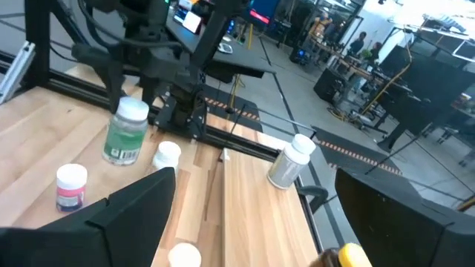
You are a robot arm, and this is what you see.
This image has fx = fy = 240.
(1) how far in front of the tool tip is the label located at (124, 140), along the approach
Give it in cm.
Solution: 28.1 centimeters
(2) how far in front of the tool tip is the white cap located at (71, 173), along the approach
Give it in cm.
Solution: 22.2 centimeters
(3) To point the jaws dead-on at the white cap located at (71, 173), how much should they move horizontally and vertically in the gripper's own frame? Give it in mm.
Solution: 258 millimeters to the left / 125 millimeters down
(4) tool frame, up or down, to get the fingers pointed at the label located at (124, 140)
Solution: down
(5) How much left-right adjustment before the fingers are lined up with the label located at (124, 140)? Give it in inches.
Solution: 7.8 inches to the left
